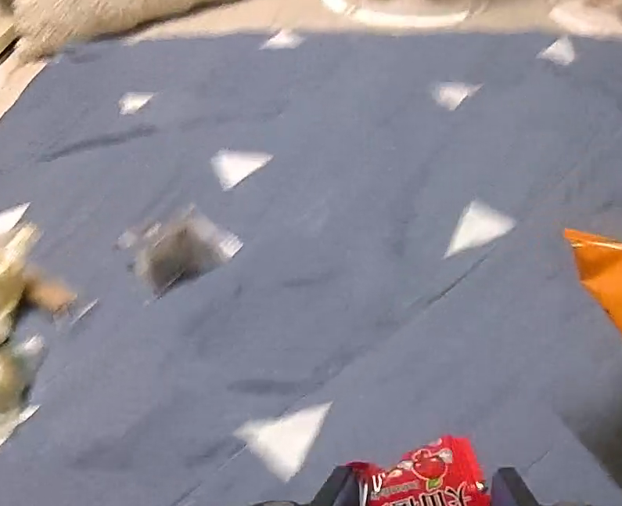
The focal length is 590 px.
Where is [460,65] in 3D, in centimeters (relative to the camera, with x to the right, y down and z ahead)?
(12.9, -17.5, 50.3)

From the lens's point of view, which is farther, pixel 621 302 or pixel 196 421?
pixel 196 421

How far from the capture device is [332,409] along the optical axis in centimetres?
27.7

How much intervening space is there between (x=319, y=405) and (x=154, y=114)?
11.57 inches

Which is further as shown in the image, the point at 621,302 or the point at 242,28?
the point at 242,28

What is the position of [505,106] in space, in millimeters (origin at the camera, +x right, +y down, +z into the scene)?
(154, -124, 451)

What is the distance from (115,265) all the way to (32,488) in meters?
0.147

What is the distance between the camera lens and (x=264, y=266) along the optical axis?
1.136 ft

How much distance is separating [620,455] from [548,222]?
0.545 feet

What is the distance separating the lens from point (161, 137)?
1.443 ft

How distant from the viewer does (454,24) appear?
2.079 feet

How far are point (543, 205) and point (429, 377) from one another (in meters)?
0.157

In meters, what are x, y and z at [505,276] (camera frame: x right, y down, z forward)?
(0.115, 0.012, 0.333)

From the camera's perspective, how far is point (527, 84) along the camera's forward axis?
47.4 cm

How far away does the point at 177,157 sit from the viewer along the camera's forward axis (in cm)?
42.4

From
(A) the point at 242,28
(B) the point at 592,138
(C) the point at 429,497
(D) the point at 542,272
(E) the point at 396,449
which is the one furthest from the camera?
(A) the point at 242,28

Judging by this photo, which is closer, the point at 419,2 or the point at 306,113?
the point at 306,113

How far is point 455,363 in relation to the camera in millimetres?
292

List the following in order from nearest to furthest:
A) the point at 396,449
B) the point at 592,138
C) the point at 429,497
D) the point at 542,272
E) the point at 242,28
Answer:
the point at 429,497 → the point at 396,449 → the point at 542,272 → the point at 592,138 → the point at 242,28

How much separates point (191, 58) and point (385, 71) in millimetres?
183

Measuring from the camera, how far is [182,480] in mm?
250

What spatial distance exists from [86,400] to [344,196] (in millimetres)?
208

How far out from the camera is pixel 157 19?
2.139 ft
